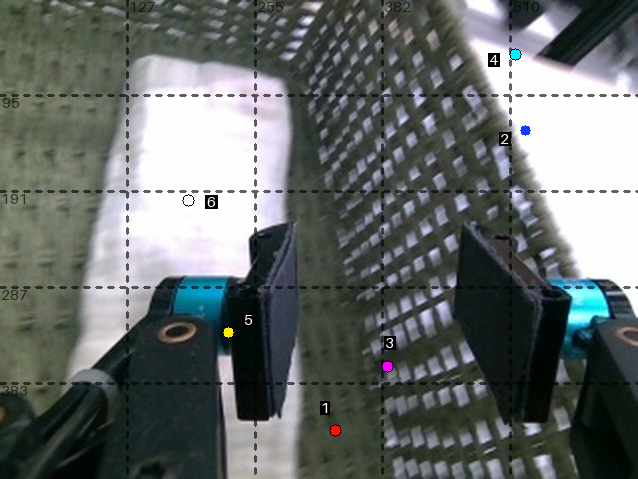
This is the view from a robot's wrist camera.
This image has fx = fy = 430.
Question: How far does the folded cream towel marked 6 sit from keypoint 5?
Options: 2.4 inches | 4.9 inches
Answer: 4.9 inches

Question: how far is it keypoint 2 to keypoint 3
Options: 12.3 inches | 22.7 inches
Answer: 12.3 inches

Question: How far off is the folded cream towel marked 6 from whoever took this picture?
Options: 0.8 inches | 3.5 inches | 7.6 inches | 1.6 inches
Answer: 7.6 inches

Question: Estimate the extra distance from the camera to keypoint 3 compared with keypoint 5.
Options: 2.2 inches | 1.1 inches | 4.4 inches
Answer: 4.4 inches

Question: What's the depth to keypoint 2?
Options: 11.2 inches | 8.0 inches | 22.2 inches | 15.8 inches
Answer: 15.8 inches

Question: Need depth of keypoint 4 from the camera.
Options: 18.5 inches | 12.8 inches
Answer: 18.5 inches

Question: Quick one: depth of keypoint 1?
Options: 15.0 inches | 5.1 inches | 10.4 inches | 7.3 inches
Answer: 7.3 inches

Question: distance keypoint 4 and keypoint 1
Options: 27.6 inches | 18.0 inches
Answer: 18.0 inches

